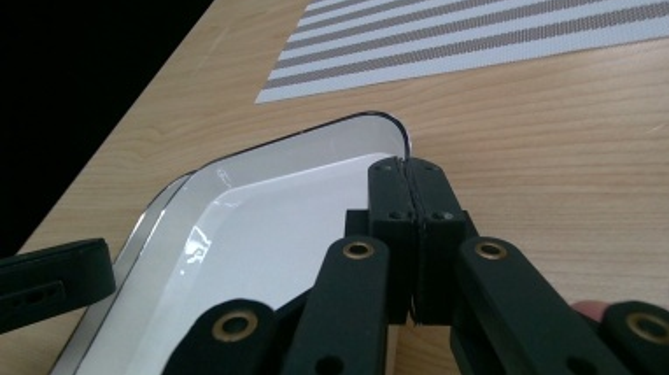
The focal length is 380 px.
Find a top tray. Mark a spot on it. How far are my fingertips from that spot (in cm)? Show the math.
Where the fingertips would meet: pixel (400, 188), depth ≈ 11.2 cm
Top tray: pixel (289, 219), depth ≈ 19.3 cm
Forward = object depth - fingertip depth = 19.3 - 11.2 = 8.1 cm
Right of the fingertips ≈ -5.0 cm
Down from the fingertips ≈ 2.1 cm
Total distance = √(forward² + right² + down²) = √(8.1² + (-5.0)² + 2.1²) = 9.7 cm
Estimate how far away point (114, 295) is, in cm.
18.0
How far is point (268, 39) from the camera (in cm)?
34.7
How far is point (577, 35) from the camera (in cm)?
19.5
